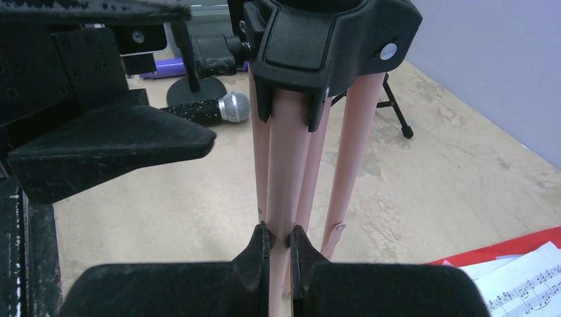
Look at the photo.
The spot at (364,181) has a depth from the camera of 43.3 cm.
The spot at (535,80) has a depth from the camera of 44.6 cm.
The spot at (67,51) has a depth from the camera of 13.9 cm.
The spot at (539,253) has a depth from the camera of 36.2 cm.
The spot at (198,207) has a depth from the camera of 40.0 cm.
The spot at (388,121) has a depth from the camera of 51.5 cm.
